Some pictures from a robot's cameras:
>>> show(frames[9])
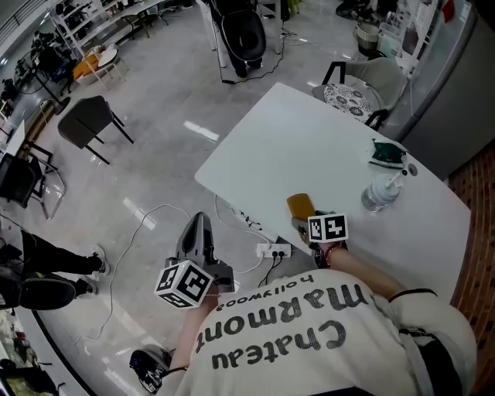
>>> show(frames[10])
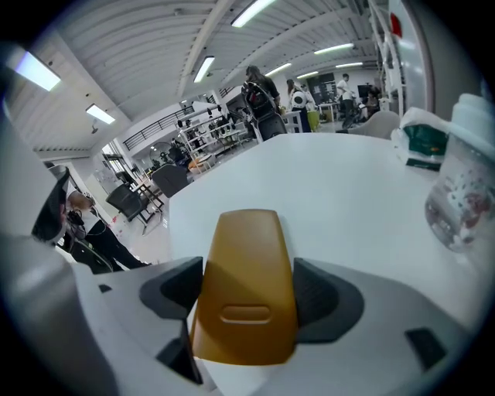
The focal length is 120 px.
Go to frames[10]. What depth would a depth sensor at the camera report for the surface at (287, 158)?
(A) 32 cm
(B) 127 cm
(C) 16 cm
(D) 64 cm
(A) 32 cm
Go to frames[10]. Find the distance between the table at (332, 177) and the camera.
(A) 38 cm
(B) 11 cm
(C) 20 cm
(C) 20 cm
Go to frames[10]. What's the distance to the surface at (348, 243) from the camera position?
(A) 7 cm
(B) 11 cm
(B) 11 cm
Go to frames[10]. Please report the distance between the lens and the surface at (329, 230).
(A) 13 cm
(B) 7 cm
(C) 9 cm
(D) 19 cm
(A) 13 cm
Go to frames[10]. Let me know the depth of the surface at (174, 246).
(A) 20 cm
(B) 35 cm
(A) 20 cm
